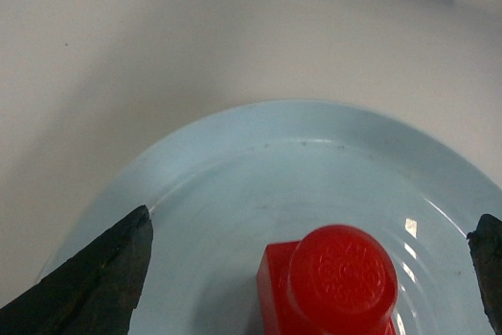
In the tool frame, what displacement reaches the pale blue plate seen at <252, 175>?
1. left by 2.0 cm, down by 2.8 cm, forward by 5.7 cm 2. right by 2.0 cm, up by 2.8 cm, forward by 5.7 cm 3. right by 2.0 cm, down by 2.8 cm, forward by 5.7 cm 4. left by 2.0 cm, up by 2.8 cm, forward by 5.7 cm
1
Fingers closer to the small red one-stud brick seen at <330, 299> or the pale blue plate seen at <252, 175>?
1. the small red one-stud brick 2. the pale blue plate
1
